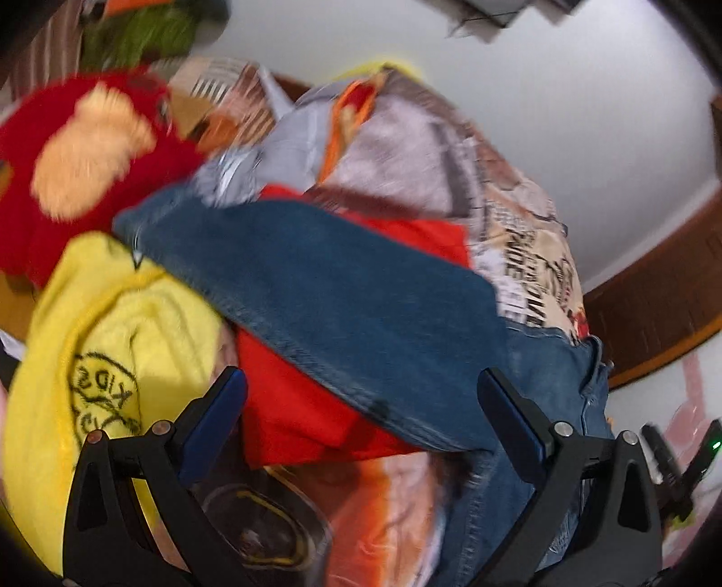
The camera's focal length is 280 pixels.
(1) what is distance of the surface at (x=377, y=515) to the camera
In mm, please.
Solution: about 177 millimetres
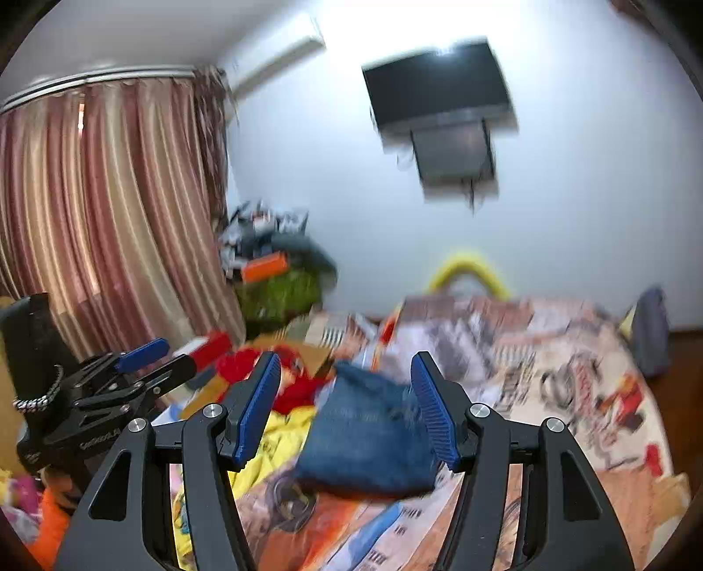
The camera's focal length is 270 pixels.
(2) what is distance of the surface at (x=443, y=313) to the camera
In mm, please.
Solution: about 721 millimetres
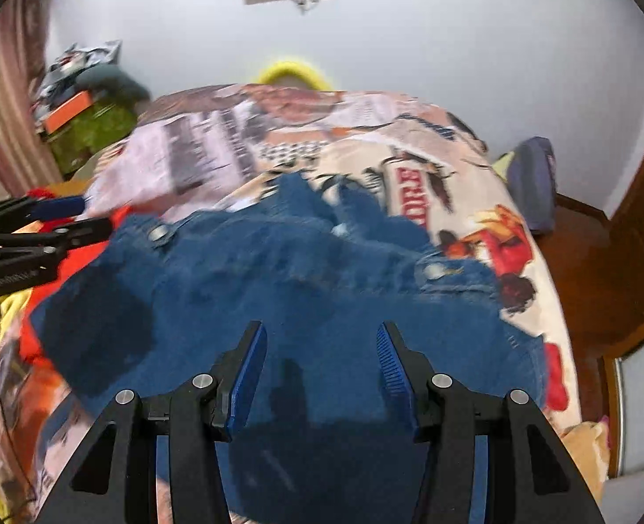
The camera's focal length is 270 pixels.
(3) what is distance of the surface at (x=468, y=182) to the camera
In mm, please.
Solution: about 375 millimetres
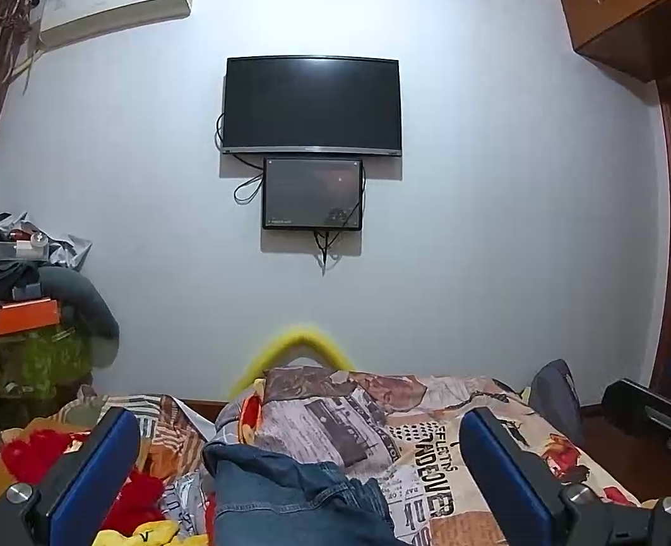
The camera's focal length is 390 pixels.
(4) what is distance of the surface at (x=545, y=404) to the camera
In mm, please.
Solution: about 1500 millimetres
